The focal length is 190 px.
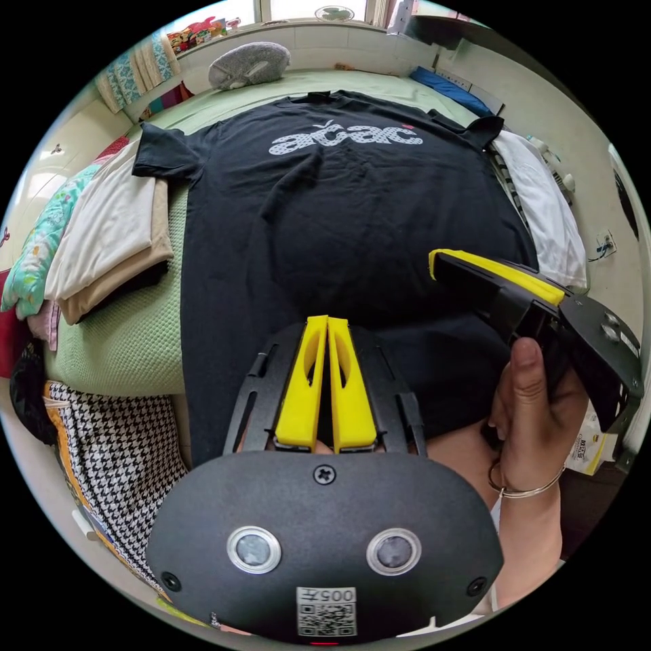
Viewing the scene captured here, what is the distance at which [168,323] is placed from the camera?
218mm

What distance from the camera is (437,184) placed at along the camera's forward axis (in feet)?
0.77

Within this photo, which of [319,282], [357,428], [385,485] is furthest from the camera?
[319,282]

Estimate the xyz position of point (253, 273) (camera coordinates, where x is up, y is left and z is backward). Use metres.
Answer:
(0.066, 0.088, -0.207)

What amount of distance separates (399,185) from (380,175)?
0.03 metres

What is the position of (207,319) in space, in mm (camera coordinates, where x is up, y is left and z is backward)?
(12, 136, -189)

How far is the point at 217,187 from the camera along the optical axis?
0.760ft

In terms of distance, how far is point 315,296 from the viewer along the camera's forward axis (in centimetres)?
20.9

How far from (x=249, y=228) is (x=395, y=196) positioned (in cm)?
21.2

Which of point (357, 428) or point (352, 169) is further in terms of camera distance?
point (352, 169)

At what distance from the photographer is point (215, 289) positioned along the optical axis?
0.20 meters

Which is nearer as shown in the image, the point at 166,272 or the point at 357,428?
the point at 357,428

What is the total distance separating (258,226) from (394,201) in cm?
19.2

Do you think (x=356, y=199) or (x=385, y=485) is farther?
(x=356, y=199)

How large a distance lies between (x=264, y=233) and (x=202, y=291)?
105 mm

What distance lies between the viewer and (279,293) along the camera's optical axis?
206mm

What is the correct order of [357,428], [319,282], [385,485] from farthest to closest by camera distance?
[319,282], [357,428], [385,485]

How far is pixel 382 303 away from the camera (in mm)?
215

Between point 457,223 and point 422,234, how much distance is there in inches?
2.87

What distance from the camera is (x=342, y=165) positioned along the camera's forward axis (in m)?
0.24

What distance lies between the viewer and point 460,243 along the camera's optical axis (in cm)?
21.1

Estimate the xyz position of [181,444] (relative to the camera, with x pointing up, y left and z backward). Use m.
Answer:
(-0.526, 0.677, -0.620)

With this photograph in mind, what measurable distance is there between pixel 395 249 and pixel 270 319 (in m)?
0.17
